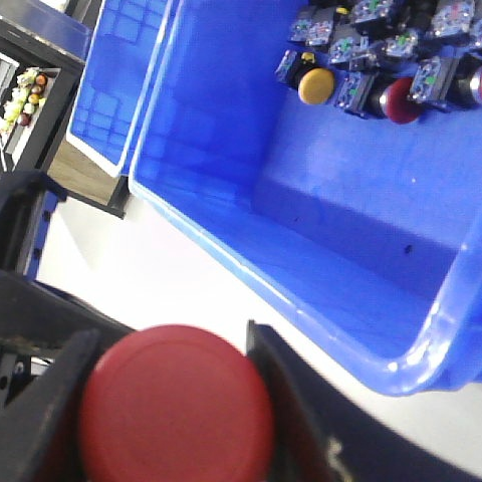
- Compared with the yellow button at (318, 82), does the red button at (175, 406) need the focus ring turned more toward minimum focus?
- yes
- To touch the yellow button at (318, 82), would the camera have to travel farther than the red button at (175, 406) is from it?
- yes
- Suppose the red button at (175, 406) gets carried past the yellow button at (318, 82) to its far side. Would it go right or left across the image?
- right
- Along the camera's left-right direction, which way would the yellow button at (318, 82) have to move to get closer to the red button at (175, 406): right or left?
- left
